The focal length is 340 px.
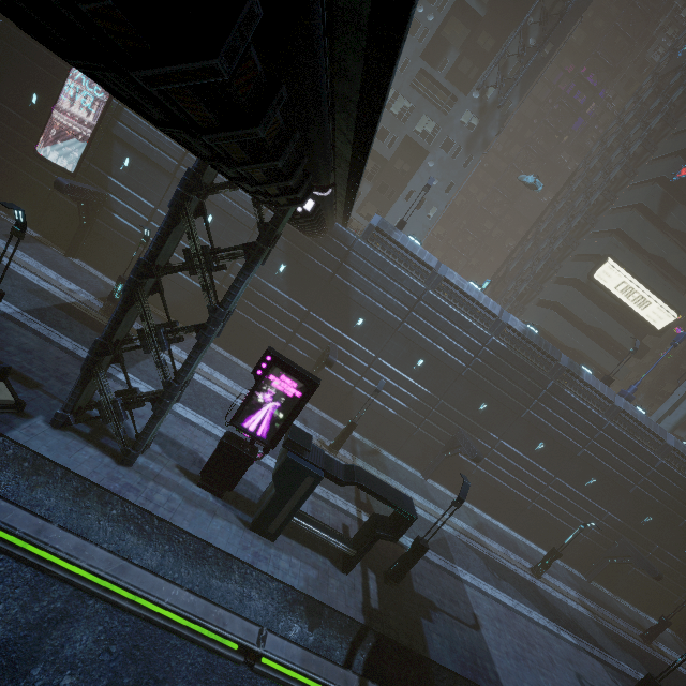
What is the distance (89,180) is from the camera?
22125 millimetres

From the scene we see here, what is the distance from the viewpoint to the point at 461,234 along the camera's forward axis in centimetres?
6081

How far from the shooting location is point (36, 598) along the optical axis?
8602mm

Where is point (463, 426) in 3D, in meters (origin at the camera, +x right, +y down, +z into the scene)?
(9.37, 6.45, 26.64)

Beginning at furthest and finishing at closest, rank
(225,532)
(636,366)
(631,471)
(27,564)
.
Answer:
1. (636,366)
2. (631,471)
3. (225,532)
4. (27,564)

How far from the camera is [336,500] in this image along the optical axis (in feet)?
58.2

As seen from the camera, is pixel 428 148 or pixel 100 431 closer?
pixel 100 431

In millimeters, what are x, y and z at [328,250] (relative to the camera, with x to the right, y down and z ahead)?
(-988, -6331, 23422)

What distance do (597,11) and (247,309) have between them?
73.5m

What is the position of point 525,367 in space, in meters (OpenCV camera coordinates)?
(13.62, 1.80, 25.56)

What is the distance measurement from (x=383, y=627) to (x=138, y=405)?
1223 cm

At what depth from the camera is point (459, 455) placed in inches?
1073

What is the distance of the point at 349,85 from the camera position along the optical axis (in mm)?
4895

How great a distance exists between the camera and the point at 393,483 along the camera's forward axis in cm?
2322

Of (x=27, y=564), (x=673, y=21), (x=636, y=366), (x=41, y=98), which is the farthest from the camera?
(x=673, y=21)

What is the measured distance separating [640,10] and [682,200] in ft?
137

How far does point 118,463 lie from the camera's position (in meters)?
11.9

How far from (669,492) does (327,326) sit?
103 ft

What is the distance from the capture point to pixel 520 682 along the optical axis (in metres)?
14.6

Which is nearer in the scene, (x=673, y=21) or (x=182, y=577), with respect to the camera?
(x=182, y=577)

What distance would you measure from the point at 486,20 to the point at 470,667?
2084 inches

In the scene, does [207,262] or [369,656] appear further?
[369,656]

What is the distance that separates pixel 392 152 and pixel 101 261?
28.1 meters
